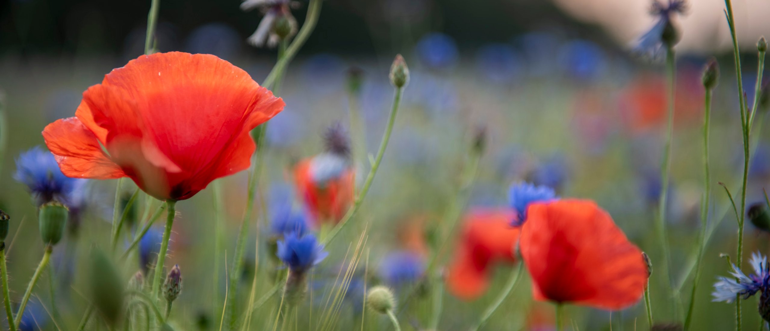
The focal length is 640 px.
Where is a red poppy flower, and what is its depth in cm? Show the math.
Pixel: (163, 123)
Edge pixels: (48, 146), (281, 102)
Span in the image = sqrt((281 - 48)^2 + (146 - 102)^2) = 237 px
Actual span ≈ 7.0 cm
Depth = focal length * actual span / span in the image = 640 * 7.0 / 237 = 18.9 cm
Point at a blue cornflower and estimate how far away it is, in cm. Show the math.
Pixel: (45, 178)
Edge pixels: (18, 158), (74, 201)
Span in the image = sqrt((74 - 18)^2 + (201 - 158)^2) = 71 px
Actual span ≈ 2.8 cm
Depth = focal length * actual span / span in the image = 640 * 2.8 / 71 = 25.2 cm
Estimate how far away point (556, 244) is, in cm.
22.1
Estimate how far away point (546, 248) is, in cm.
22.0
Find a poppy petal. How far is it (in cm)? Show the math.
Pixel: (79, 151)
Edge pixels: (48, 125), (115, 178)
Span in the image = sqrt((115 - 48)^2 + (178 - 125)^2) = 85 px
Actual span ≈ 2.5 cm
Depth = focal length * actual span / span in the image = 640 * 2.5 / 85 = 18.8 cm
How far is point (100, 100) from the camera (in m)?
0.18
